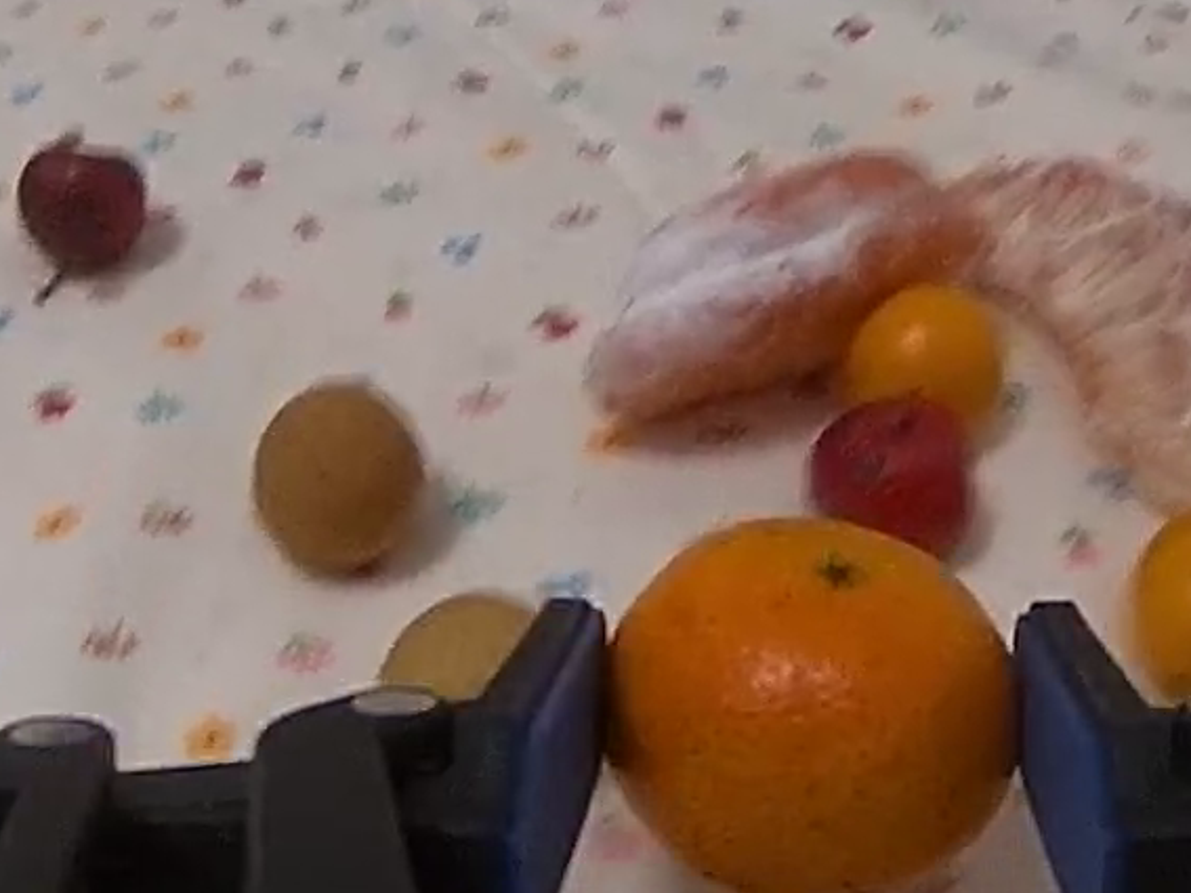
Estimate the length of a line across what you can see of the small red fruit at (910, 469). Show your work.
Physical span ≈ 2.3 cm
Opposite edges: (819, 435), (968, 492)
Span in the image = √((968 - 819)² + (492 - 435)²) = 160 px
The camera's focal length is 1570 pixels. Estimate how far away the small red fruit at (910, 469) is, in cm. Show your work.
Distance from the camera = focal length × physical span / span in the image = 1570 × 2.3 / 160 = 22.6 cm
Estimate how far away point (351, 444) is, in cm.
21.3
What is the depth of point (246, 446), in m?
0.237
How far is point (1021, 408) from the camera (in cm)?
25.9
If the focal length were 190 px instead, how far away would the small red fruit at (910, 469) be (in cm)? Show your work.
Distance from the camera = focal length × physical span / span in the image = 190 × 2.3 / 160 = 2.7 cm
